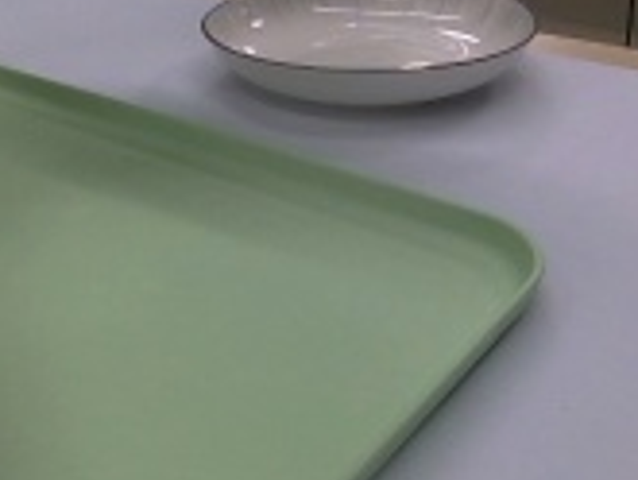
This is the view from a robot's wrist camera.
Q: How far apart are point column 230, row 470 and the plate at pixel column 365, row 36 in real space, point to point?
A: 0.354 m.
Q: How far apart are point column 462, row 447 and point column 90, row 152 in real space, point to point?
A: 0.230 m.
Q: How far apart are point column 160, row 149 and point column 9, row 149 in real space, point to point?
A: 0.071 m.
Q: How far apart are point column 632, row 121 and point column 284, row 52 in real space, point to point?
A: 0.198 m.
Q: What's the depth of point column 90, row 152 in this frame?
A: 0.379 m.
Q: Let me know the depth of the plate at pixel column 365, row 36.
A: 0.514 m.
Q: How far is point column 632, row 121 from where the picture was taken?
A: 0.409 m.
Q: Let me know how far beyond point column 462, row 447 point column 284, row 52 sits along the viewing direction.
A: 0.269 m.
